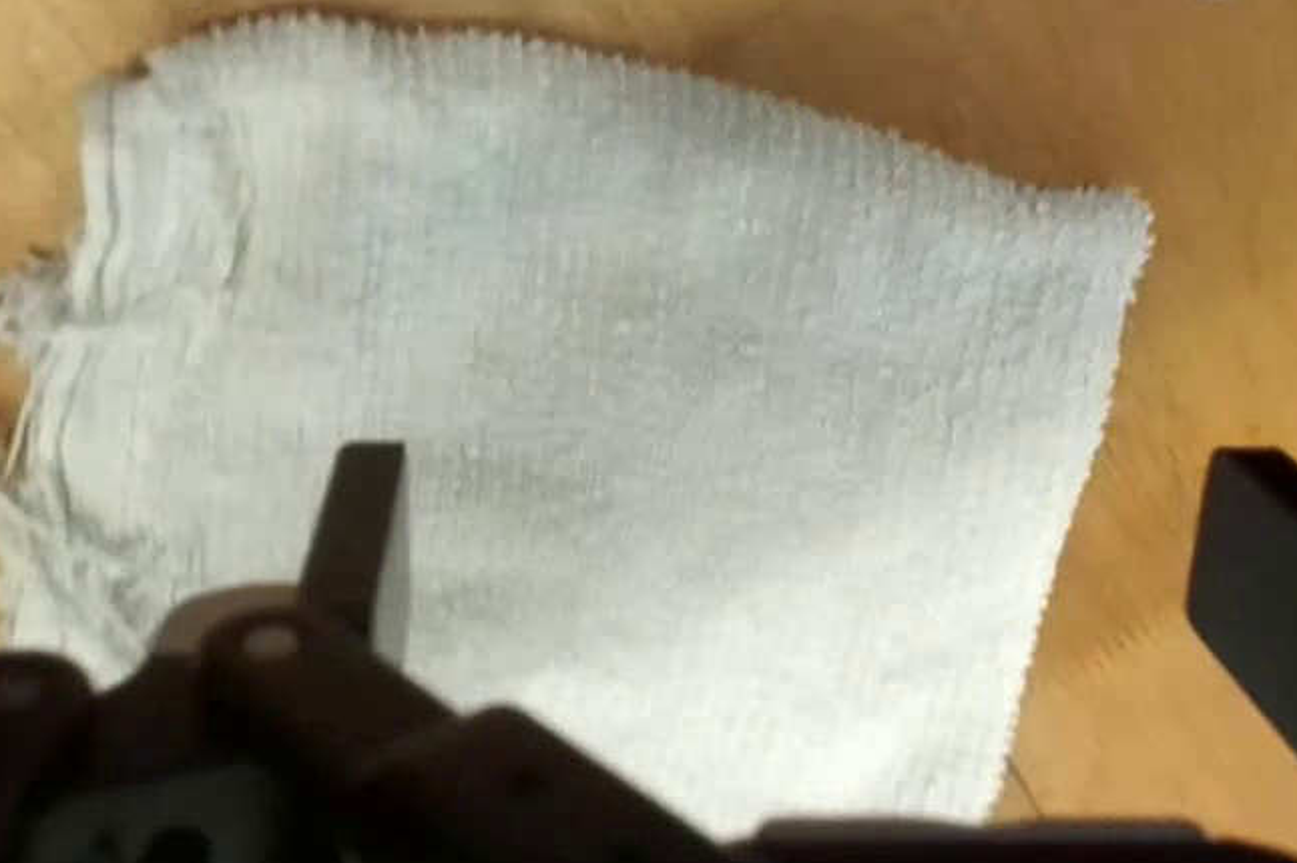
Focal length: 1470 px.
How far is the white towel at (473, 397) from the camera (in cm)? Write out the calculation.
Actual size ≈ 22.8 cm
Opposite edges: (2, 280), (1060, 543)
Size in the image = √((1060 − 2)² + (543 − 280)²) = 1090 px
Distance from the camera = focal length × actual size / size in the image = 1470 × 22.8 / 1090 = 30.7 cm
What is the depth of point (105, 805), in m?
0.108
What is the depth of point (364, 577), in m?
0.127
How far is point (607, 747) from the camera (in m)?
0.333
